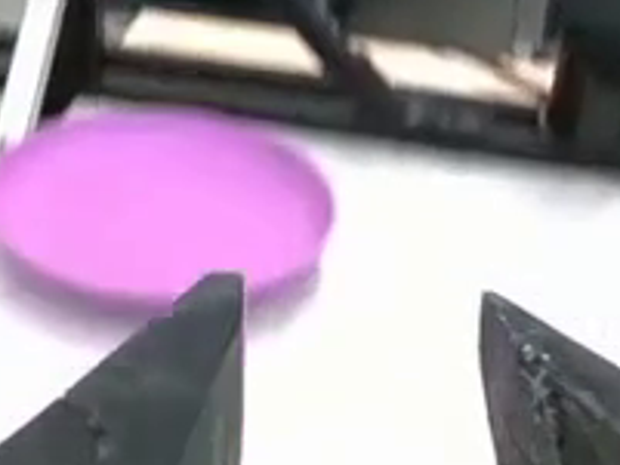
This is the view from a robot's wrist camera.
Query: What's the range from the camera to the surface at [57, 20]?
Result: The distance from the camera to the surface at [57, 20] is 61.9 cm.
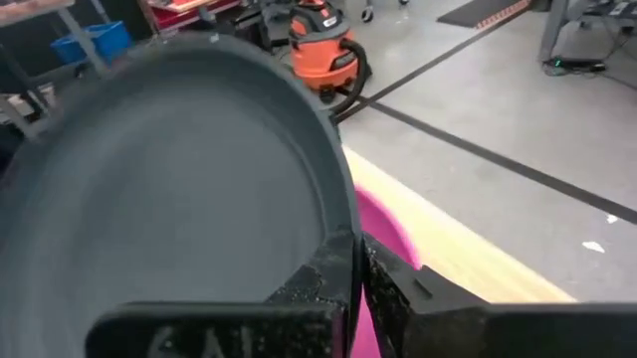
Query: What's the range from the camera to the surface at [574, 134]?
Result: The distance from the camera to the surface at [574, 134] is 161.6 cm.
